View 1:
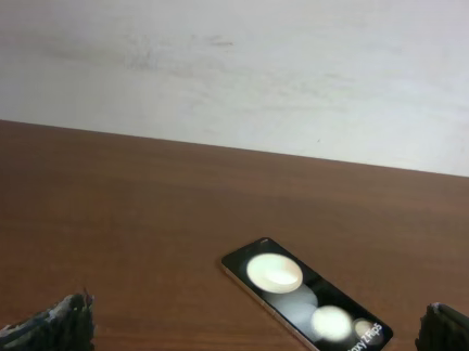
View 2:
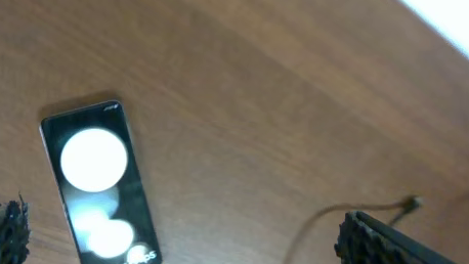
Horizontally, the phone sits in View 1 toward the right.
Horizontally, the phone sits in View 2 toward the left.
